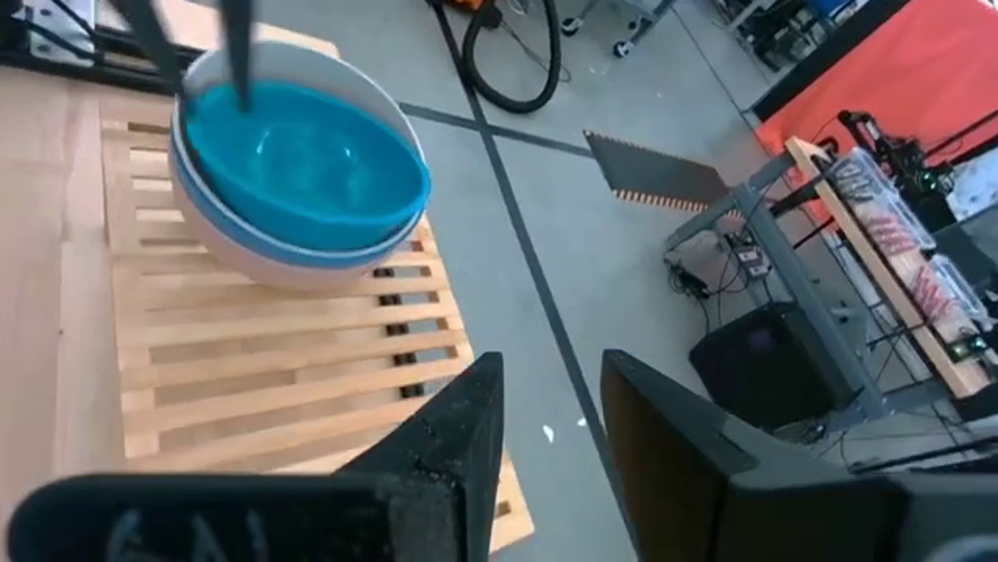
(1) In the wrist camera image, what side-to-side and up-down translation aligns the tool tip with the blue bowl at column 317, row 172?
A) right 0.151 m, up 0.001 m
B) left 0.151 m, up 0.001 m
Solution: B
(2) How far ahead along the tool axis is the blue bowl at column 317, row 172 from the TCP?
A) 0.288 m
B) 0.441 m
Solution: A
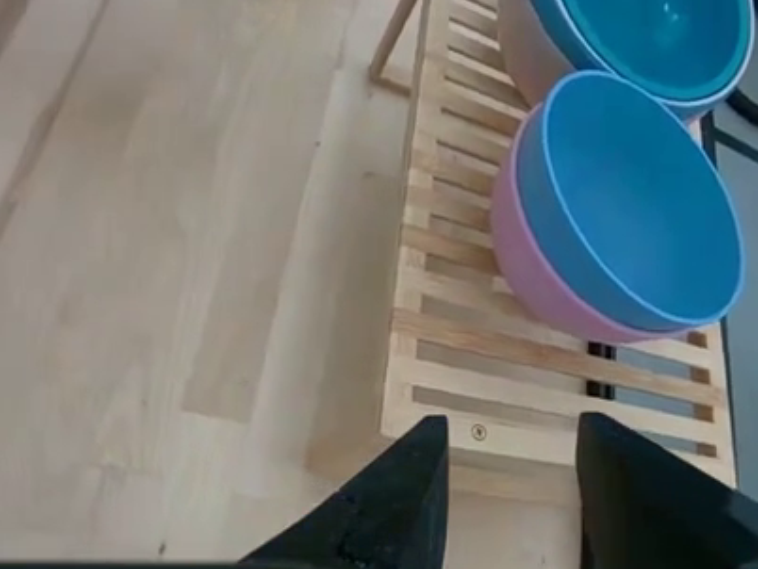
(3) In the wrist camera image, what side-to-side and up-down translation aligns the tool tip with the pink bowl at column 538, row 66?
A) right 0.042 m, up 0.079 m
B) right 0.042 m, down 0.079 m
C) left 0.042 m, up 0.079 m
D) left 0.042 m, down 0.079 m
Solution: A
(4) How far ahead along the tool axis is the blue bowl at column 619, row 181 from the TCP?
A) 0.484 m
B) 0.275 m
Solution: B
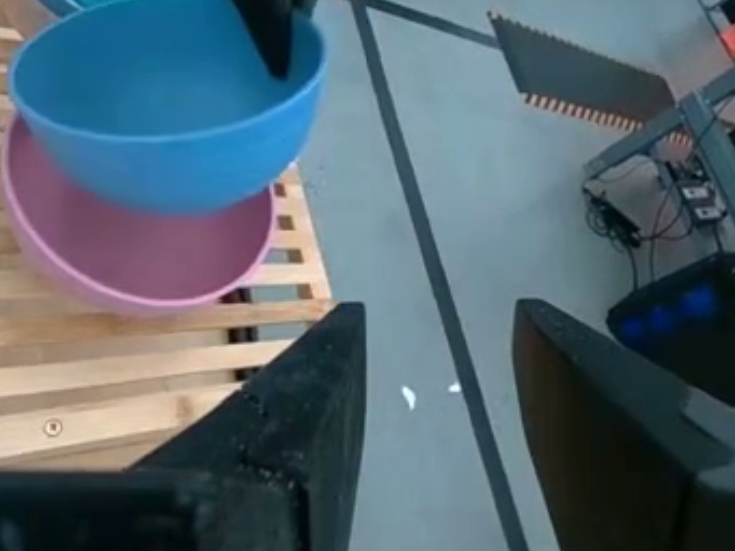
(5) How far ahead along the tool axis is the blue bowl at column 162, row 117 from the TCP?
A) 0.290 m
B) 0.082 m
C) 0.154 m
Solution: A
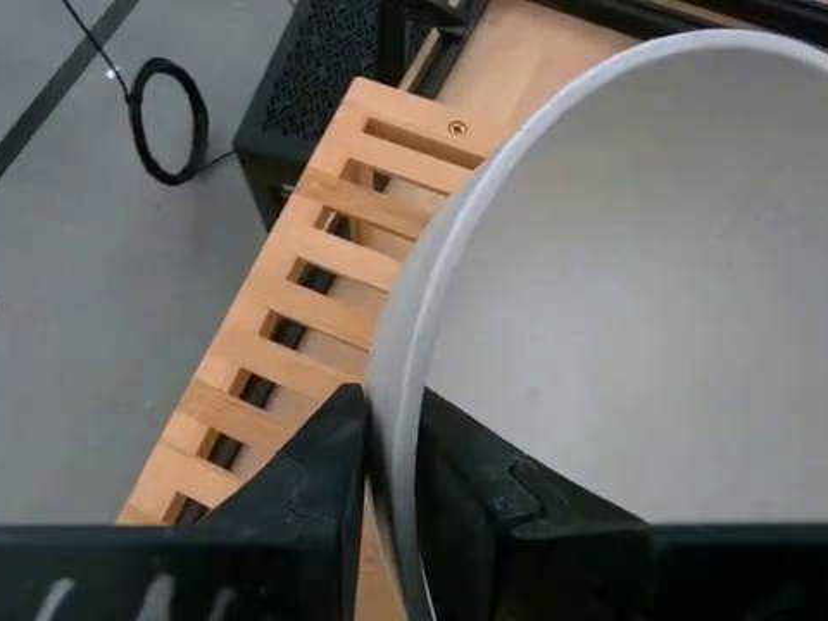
(6) How far ahead along the tool axis is the white bowl at column 637, row 309 from the TCP?
A) 0.024 m
B) 0.049 m
Solution: B
